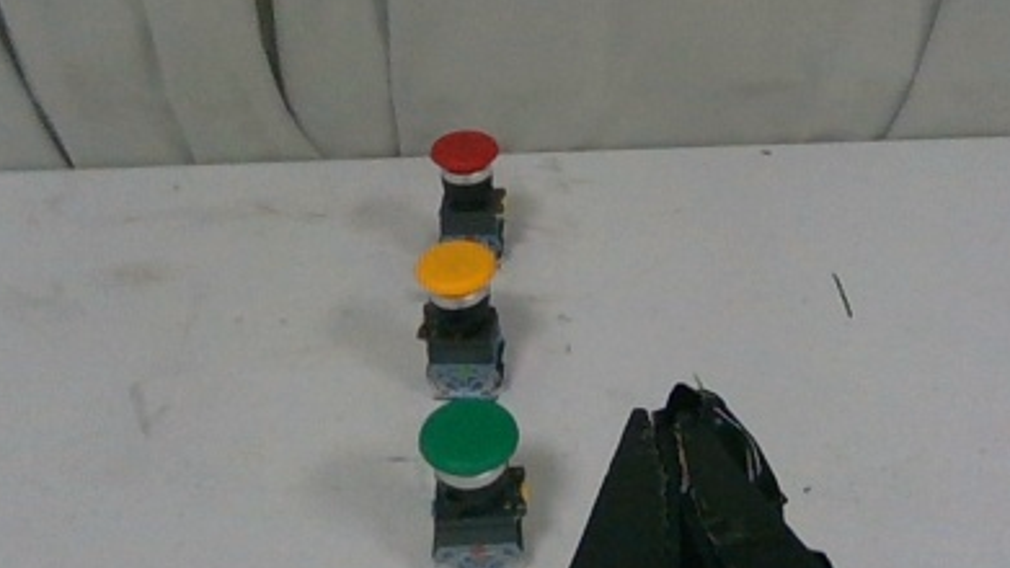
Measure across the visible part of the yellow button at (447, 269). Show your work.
Physical size ≈ 3.7 cm
Endpoints: (417, 269), (494, 269)
Size in the image = 494 - 417 = 77 px
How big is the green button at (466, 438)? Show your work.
Physical size ≈ 3.7 cm
Endpoints: (419, 438), (517, 438)
Size in the image = 517 - 419 = 98 px
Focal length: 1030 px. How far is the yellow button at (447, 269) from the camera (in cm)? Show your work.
Distance = focal length · physical size / size in the image = 1030 · 3.7 / 77 = 49.5 cm
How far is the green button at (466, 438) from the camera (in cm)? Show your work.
Distance = focal length · physical size / size in the image = 1030 · 3.7 / 98 = 38.9 cm
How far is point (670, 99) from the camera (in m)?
0.679
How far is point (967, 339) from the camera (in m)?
0.545
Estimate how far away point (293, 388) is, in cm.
53.1
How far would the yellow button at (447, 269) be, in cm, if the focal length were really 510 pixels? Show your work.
Distance = focal length · physical size / size in the image = 510 · 3.7 / 77 = 24.5 cm
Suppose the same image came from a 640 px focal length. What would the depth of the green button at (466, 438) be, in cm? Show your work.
Distance = focal length · physical size / size in the image = 640 · 3.7 / 98 = 24.2 cm
